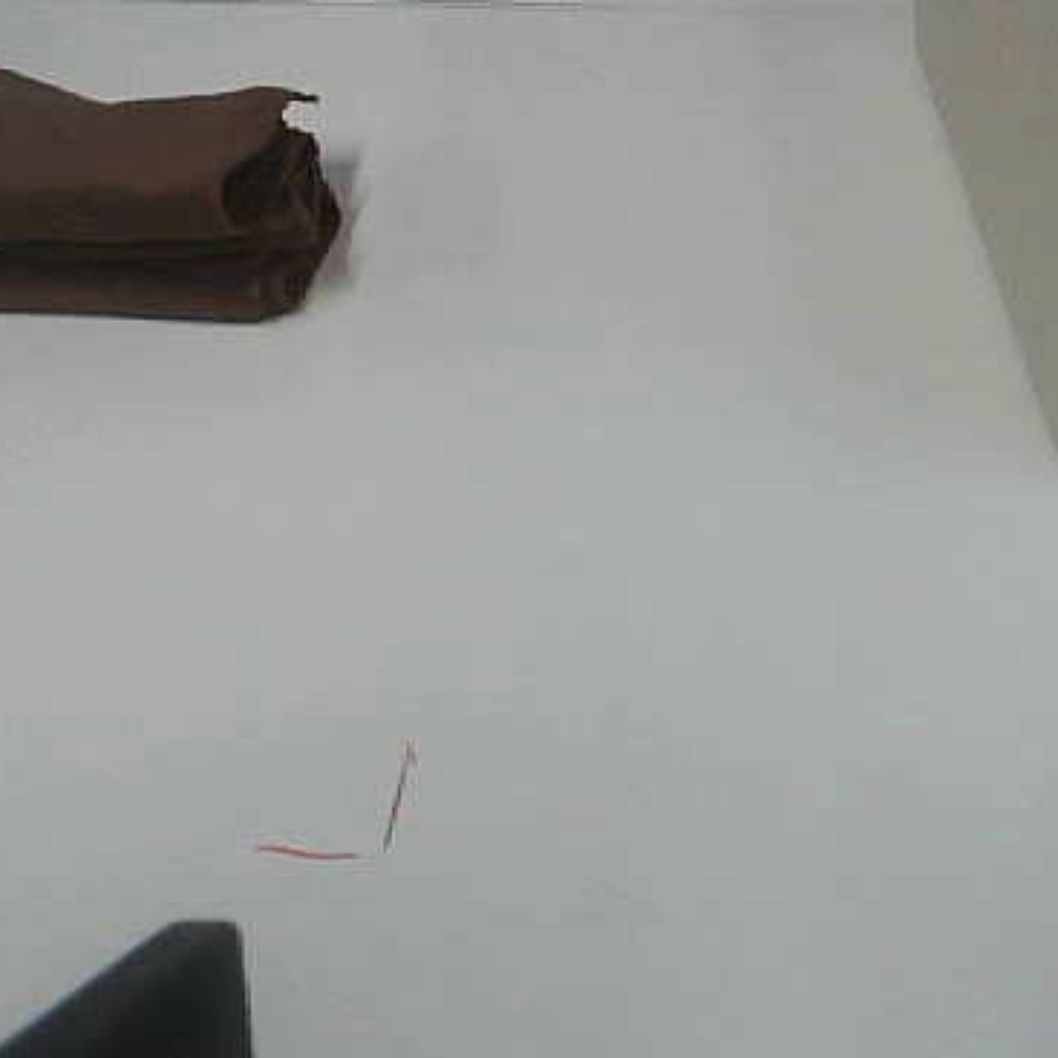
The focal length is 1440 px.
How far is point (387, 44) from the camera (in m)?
0.650
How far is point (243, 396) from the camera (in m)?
0.508
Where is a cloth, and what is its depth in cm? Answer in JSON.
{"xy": [27, 200], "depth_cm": 51.9}
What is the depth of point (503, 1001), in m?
0.364
